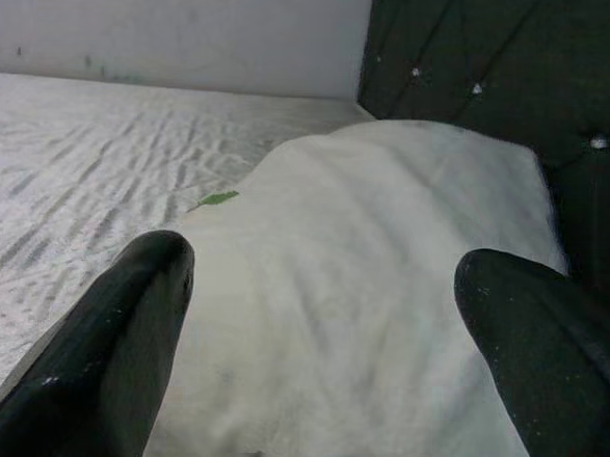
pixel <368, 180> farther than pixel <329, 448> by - 13.2 cm
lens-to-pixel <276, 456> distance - 19.4 cm
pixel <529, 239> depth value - 31.1 cm
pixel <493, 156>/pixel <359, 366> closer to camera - Pixel <359, 366>
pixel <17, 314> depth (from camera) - 37.8 cm
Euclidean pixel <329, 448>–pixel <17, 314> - 33.4 cm
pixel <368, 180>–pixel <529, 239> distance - 12.6 cm
